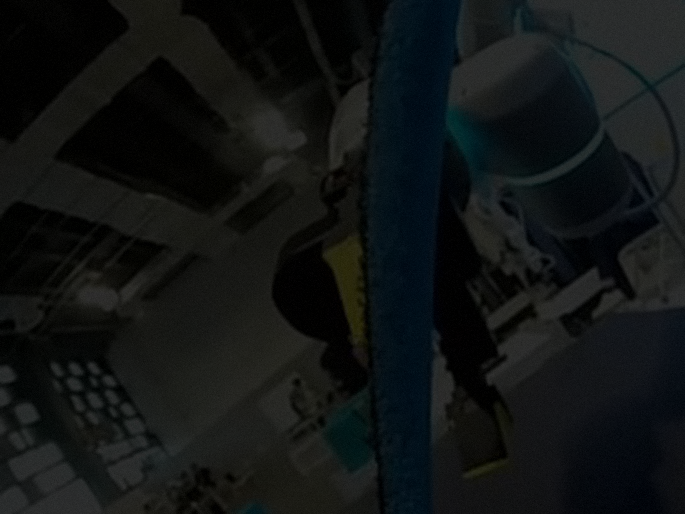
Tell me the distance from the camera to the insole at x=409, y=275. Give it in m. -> approximately 0.06 m
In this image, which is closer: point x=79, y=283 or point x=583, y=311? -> point x=583, y=311
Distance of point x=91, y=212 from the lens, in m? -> approximately 7.12 m
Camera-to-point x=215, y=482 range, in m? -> approximately 7.82 m
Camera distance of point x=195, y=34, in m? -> approximately 5.86 m
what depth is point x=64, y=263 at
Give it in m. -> approximately 7.87 m
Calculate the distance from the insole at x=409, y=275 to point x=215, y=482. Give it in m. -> approximately 8.77 m
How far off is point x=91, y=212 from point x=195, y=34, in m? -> approximately 2.93 m
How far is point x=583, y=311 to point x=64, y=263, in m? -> approximately 7.60 m
